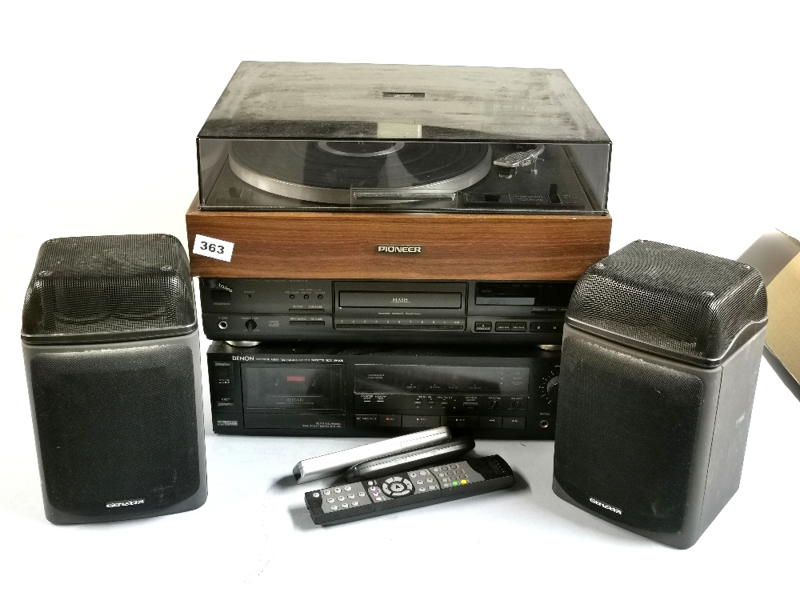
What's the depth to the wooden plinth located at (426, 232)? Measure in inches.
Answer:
Approximately 66.0in.
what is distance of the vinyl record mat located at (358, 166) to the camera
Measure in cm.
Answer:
Approximately 170.9cm.
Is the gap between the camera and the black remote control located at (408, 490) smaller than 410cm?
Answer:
Yes.
